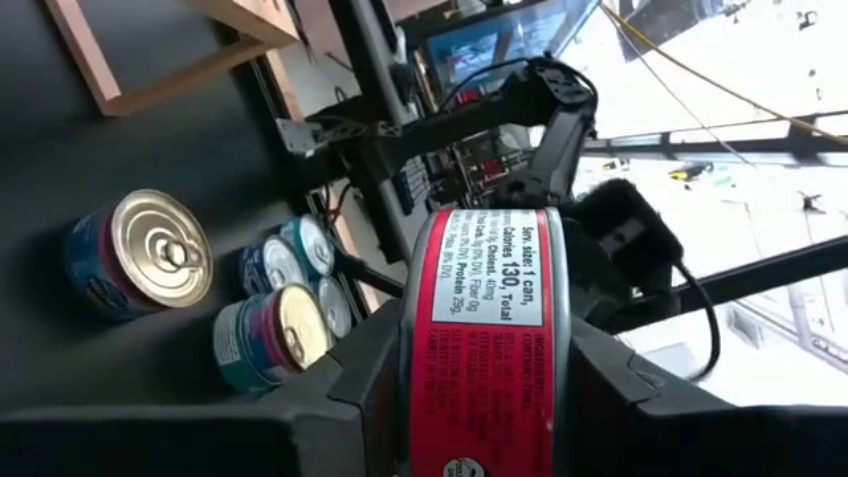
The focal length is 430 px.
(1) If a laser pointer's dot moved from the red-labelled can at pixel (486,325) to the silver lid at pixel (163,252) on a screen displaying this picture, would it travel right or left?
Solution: left
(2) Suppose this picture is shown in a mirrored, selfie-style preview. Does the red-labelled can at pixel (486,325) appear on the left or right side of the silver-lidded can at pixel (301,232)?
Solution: left
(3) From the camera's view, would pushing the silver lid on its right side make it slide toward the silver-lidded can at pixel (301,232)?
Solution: no
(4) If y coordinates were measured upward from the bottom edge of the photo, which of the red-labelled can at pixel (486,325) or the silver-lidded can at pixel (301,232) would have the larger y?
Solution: the silver-lidded can
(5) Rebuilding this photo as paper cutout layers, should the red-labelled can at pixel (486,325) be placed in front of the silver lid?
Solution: yes
